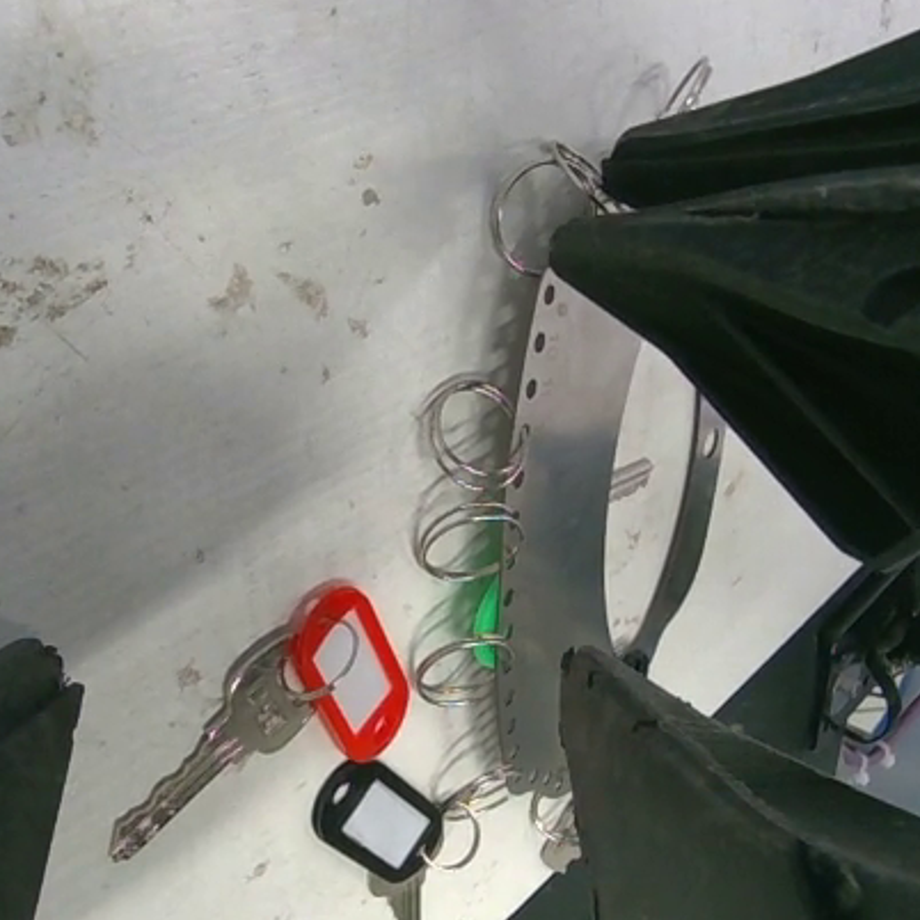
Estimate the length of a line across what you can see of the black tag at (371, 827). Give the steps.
Actual size ≈ 2.1 cm
Opposite edges: (349, 857), (404, 784)
Apparent size = sqrt((404 - 349)^2 + (857 - 784)^2) = 91 px
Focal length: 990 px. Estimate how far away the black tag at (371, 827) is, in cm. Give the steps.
Depth = focal length * actual size / apparent size = 990 * 2.1 / 91 = 22.8 cm
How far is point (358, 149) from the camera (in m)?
0.168
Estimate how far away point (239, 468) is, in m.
0.173
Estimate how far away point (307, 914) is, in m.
0.231
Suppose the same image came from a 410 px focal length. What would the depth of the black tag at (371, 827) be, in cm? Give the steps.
Depth = focal length * actual size / apparent size = 410 * 2.1 / 91 = 9.5 cm
